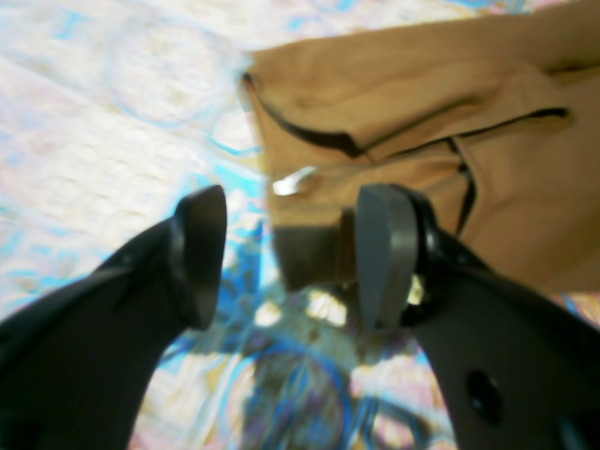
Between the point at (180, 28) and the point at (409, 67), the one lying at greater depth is the point at (180, 28).
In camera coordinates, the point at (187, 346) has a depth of 0.231m.
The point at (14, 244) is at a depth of 0.243m.
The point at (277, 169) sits 0.234m from the camera.
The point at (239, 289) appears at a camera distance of 0.234m.
